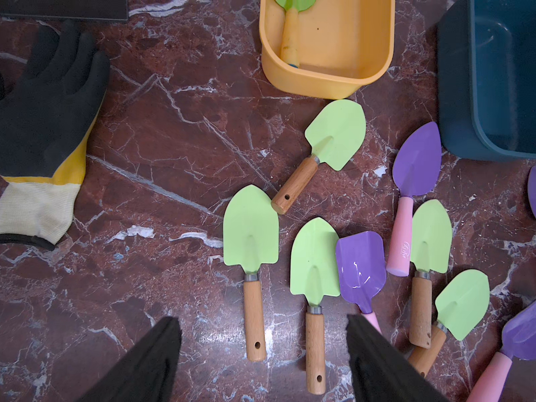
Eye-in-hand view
### How far ahead, along the approach direction, is the black glove near (35, 104) from the gripper fingers?
Options: 19 cm | 3 cm | 10 cm | 5 cm
19 cm

### How far left or right should I steer the arm to line up with the black glove near (35, 104)?
Options: 24 cm left | 24 cm right
24 cm left

